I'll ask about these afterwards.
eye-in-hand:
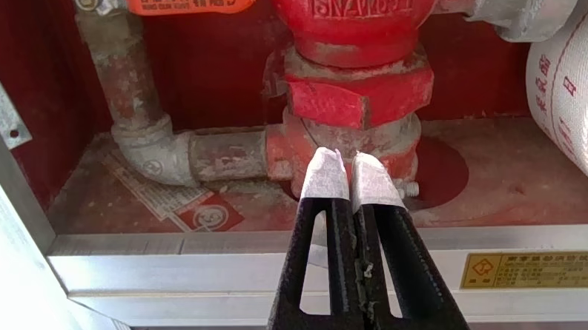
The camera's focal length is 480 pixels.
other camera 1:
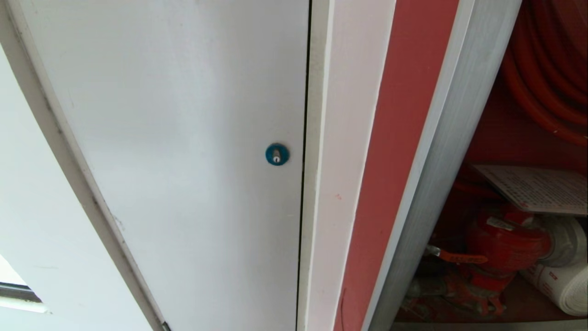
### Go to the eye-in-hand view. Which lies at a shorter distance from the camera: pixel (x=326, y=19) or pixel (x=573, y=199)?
Pixel (x=326, y=19)

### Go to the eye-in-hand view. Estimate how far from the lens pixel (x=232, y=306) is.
326 mm

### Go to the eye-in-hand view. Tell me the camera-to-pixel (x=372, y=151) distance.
303 mm

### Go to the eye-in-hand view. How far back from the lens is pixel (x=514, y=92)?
396 mm

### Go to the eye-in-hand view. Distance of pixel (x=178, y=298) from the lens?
323 mm

